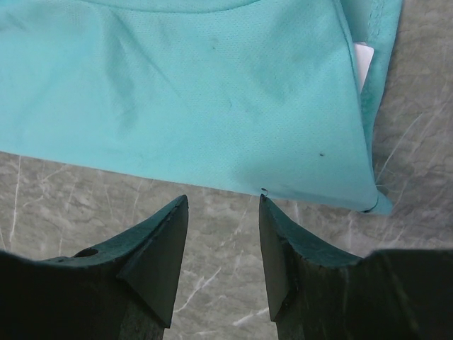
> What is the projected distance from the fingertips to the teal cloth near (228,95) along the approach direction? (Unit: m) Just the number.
0.062
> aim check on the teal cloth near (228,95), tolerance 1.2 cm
No
